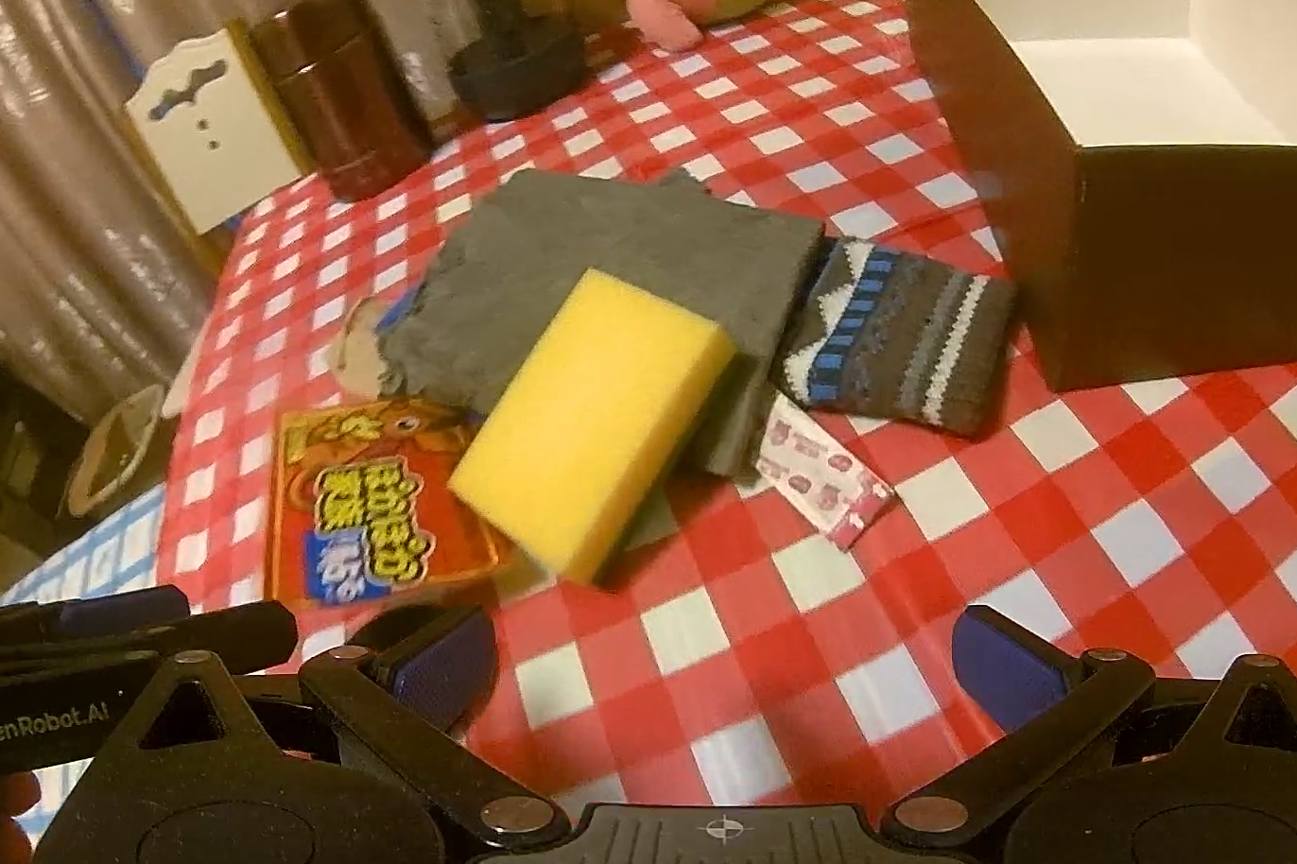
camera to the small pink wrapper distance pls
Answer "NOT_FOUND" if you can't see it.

Roughly 10 inches.

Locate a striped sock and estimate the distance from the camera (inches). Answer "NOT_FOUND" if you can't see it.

(901, 346), 11 inches

